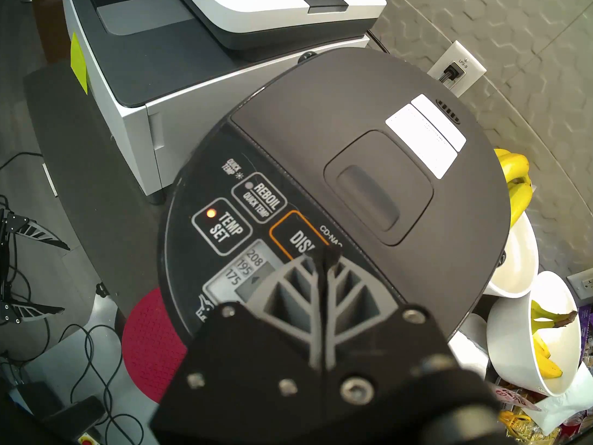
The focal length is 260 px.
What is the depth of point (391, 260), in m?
0.131
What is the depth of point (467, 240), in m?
0.162
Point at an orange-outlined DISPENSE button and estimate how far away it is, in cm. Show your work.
Location: (292, 233)
Opposite edges: (282, 250), (311, 224)
Apparent size = √((311 − 282)² + (250 − 224)²) = 39 px
Real size ≈ 1.8 cm
Distance = focal length × real size / apparent size = 260 × 1.8 / 39 = 12.0 cm
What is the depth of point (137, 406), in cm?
76.3
